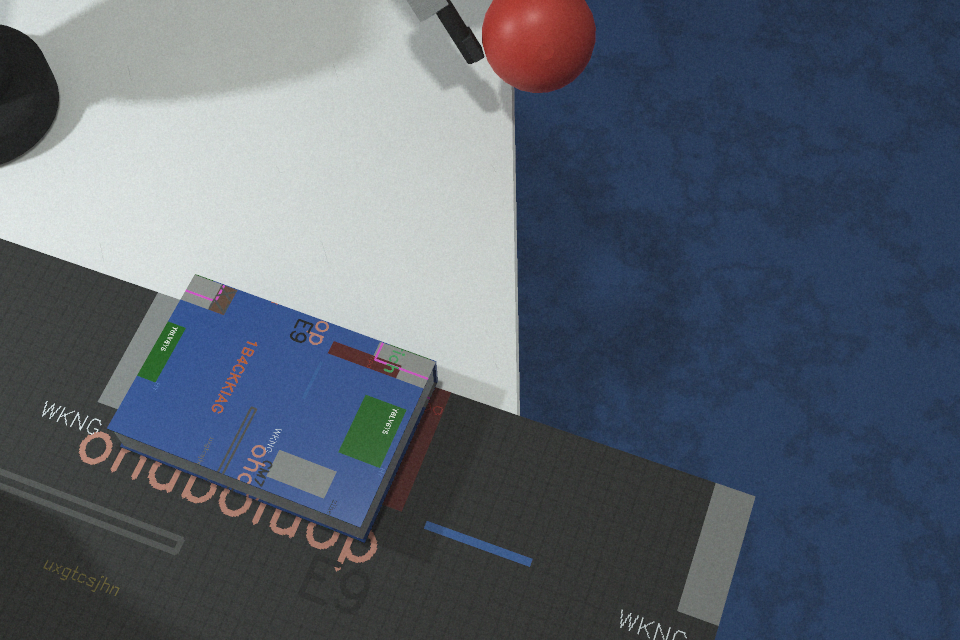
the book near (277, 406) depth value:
0.8 m.
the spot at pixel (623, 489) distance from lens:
0.8 m.
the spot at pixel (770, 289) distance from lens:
1.8 m.
